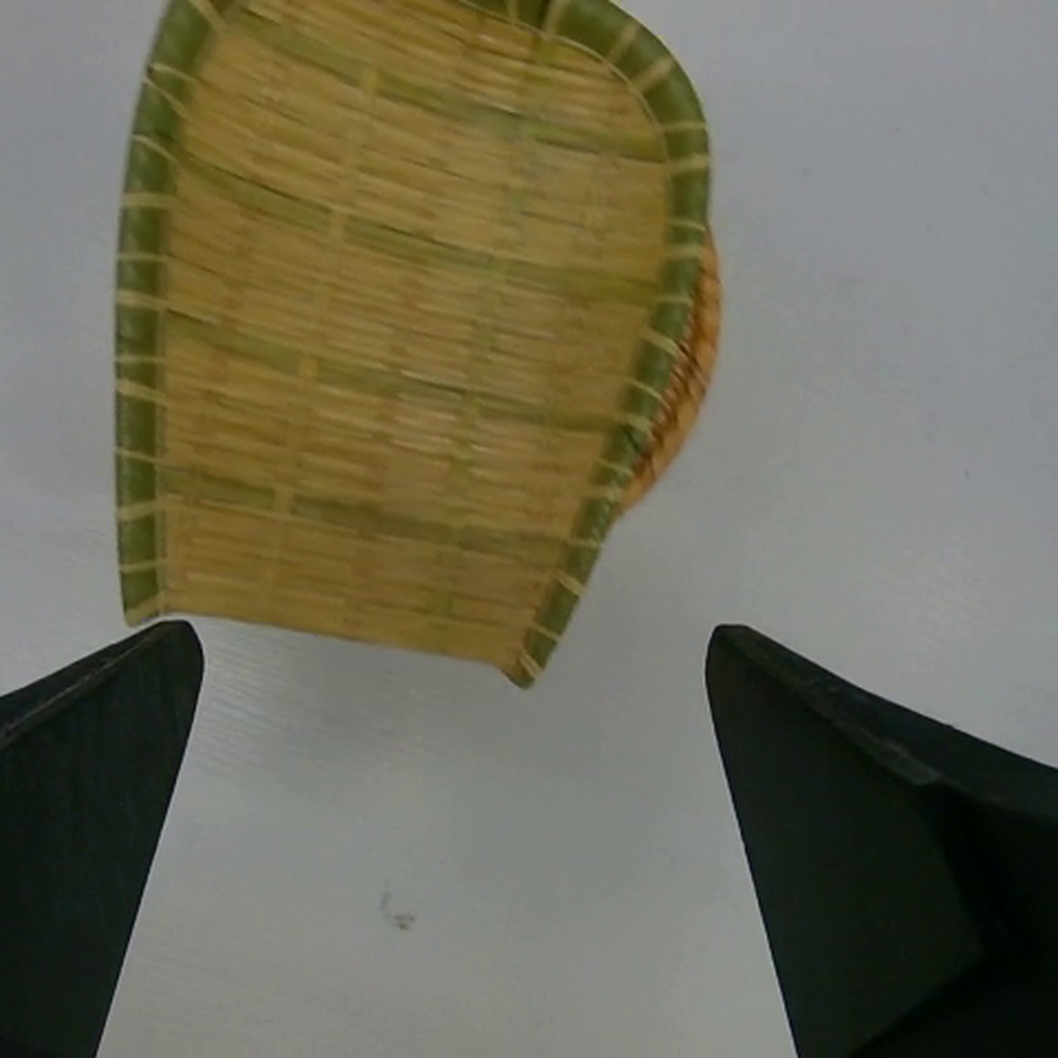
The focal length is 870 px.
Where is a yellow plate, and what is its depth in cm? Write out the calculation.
Pixel: (406, 375)
Edge pixels: (115, 342), (708, 342)
Apparent size = 708 − 115 = 593 px
Physical size ≈ 18.9 cm
Depth = focal length × physical size / apparent size = 870 × 18.9 / 593 = 27.7 cm
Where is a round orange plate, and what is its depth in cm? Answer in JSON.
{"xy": [697, 331], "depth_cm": 29.6}
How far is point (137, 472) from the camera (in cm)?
23.9
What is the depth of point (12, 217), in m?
0.281
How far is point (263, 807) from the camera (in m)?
0.313
